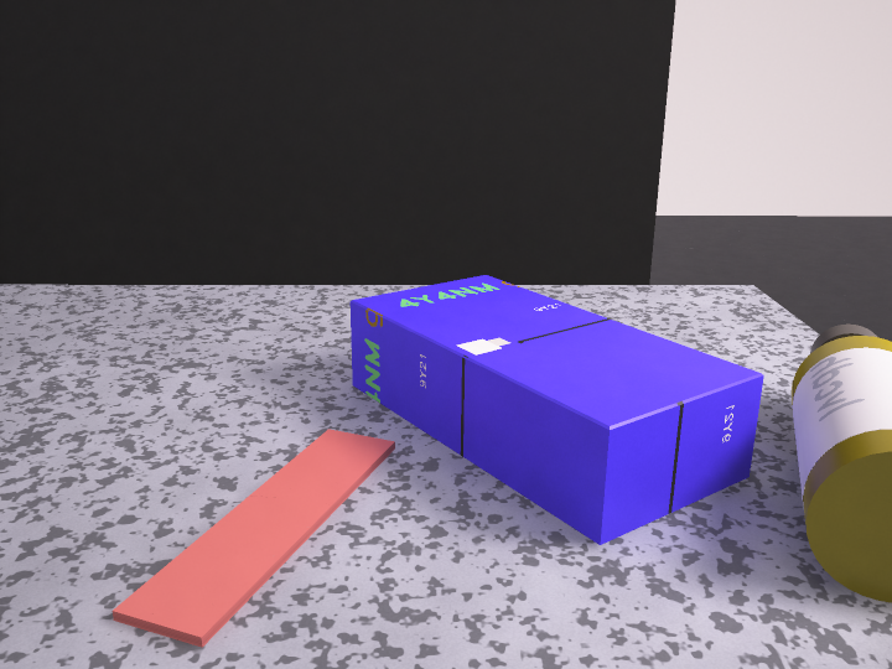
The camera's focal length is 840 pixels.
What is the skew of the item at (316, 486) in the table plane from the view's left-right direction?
69 degrees
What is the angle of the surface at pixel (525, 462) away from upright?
0 degrees
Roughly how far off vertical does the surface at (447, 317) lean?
90 degrees
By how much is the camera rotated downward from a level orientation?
19 degrees
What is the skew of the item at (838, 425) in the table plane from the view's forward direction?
19 degrees
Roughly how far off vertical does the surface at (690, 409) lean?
0 degrees
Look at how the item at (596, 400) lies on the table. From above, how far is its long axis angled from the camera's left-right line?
54 degrees
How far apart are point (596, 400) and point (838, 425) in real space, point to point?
7 centimeters
